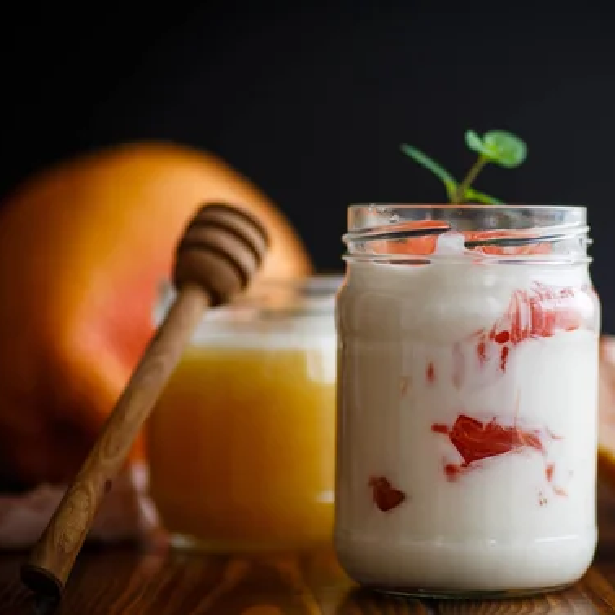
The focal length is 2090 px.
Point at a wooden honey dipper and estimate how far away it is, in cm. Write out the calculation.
Pixel: (200, 288)
Edge pixels: (34, 591), (239, 213)
Span in the image = sqrt((239 - 34)**2 + (591 - 213)**2) = 430 px
Physical span ~ 13.0 cm
Depth = focal length * physical span / span in the image = 2090 * 13.0 / 430 = 63.2 cm
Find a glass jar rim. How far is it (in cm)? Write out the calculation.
Pixel: (469, 223)
Edge pixels: (348, 230), (589, 230)
Span in the image = 589 - 348 = 241 px
Physical span ~ 6.8 cm
Depth = focal length * physical span / span in the image = 2090 * 6.8 / 241 = 59.0 cm
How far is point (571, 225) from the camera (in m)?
0.593
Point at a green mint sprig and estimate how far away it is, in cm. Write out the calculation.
Pixel: (487, 153)
Edge pixels: (431, 173), (526, 148)
Span in the image = sqrt((526 - 431)**2 + (173 - 148)**2) = 98 px
Physical span ~ 2.8 cm
Depth = focal length * physical span / span in the image = 2090 * 2.8 / 98 = 59.7 cm
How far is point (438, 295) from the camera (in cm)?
57.8
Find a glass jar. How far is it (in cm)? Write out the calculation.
Pixel: (466, 401)
Edge pixels: (466, 596), (469, 205)
Span in the image = sqrt((469 - 466)**2 + (596 - 205)**2) = 391 px
Physical span ~ 10.9 cm
Depth = focal length * physical span / span in the image = 2090 * 10.9 / 391 = 58.3 cm
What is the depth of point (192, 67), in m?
1.043
